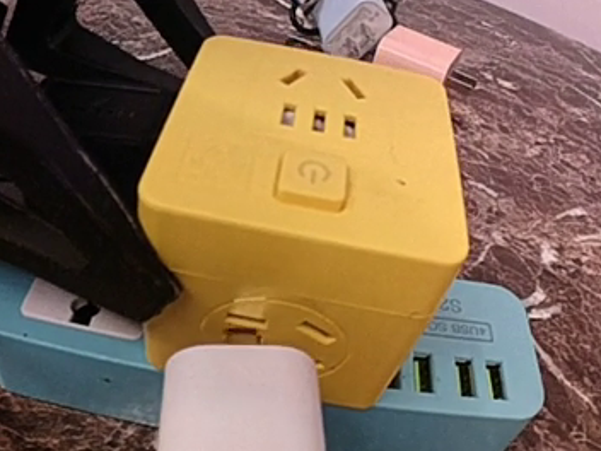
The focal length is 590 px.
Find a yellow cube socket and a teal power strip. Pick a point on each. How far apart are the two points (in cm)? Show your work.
Yellow cube socket: at (303, 204), depth ≈ 9.9 cm
Teal power strip: at (466, 392), depth ≈ 14.0 cm
Gap in the image plane ≈ 7.0 cm
Depth gap = 14.0 - 9.9 = 4.1 cm
Straight-line distance = √(gap in the image plane² + depth gap²) = √(7.0² + 4.1²) = 8.1 cm
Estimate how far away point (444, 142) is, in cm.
11.4
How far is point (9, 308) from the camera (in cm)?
14.1
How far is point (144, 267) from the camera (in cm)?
10.2
